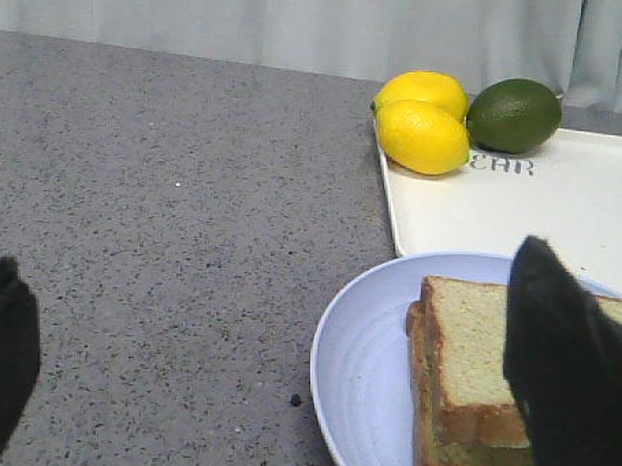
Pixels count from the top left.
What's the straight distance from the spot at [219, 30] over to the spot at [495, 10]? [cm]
Roughly 29 cm

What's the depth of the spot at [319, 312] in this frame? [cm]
Roughly 40 cm

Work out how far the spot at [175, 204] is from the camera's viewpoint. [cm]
Roughly 47 cm

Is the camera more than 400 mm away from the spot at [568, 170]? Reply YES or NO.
YES

